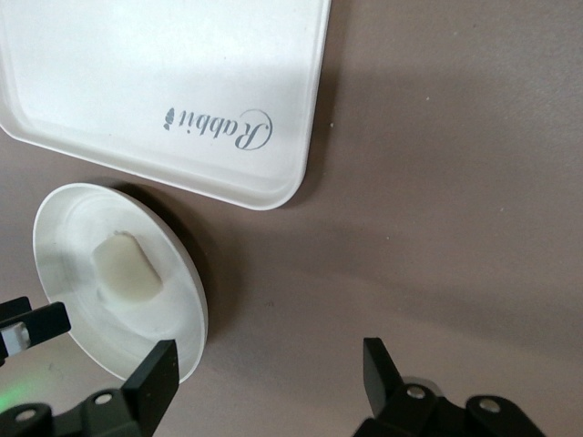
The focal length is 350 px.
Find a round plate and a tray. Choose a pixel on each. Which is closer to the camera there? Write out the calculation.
Round plate: pixel (79, 216), depth ~ 31.7 cm
Tray: pixel (189, 96), depth ~ 24.3 cm
Comparison: 24.3 < 31.7
Closer to the camera: tray
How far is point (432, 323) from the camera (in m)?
0.225
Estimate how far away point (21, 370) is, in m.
0.509
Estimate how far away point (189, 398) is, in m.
0.360
